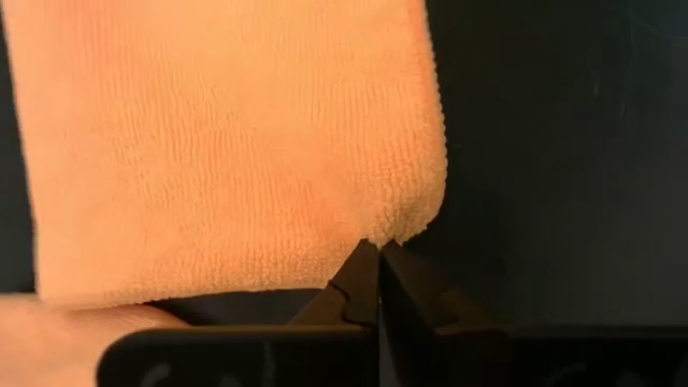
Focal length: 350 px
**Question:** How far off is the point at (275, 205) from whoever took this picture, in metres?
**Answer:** Looks like 0.119 m.

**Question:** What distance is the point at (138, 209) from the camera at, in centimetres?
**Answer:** Estimated at 12.3 cm.

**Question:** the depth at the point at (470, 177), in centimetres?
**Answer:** 13.7 cm from the camera.

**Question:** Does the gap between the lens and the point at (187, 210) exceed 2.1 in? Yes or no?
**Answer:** Yes

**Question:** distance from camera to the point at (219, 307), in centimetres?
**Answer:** About 13.9 cm.

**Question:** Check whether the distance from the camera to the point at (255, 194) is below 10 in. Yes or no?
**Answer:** Yes

